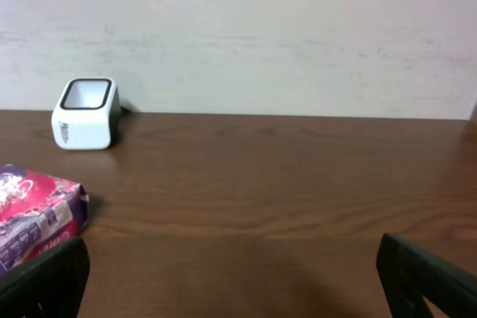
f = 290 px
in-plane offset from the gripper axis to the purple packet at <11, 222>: 19 centimetres to the left, then 9 centimetres down
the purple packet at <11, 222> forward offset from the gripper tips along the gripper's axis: 13 centimetres
